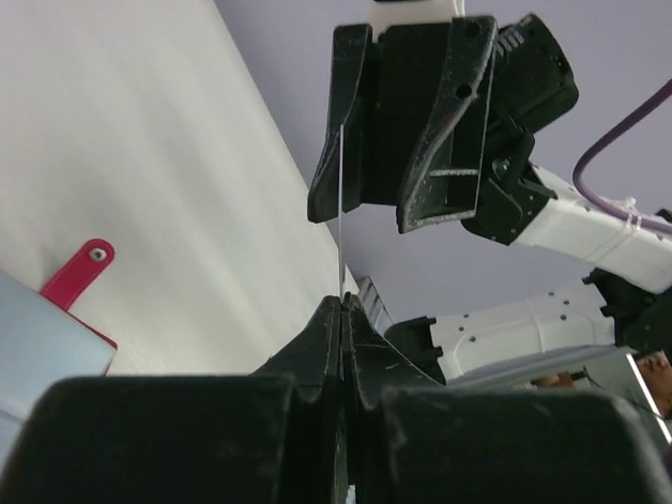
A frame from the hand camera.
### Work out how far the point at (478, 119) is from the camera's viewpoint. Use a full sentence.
The point at (478, 119) has a depth from the camera of 8.1 inches.

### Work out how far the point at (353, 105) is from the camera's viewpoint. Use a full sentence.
The point at (353, 105) has a depth from the camera of 8.8 inches.

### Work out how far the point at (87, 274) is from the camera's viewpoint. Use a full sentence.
The point at (87, 274) has a depth from the camera of 11.5 inches.

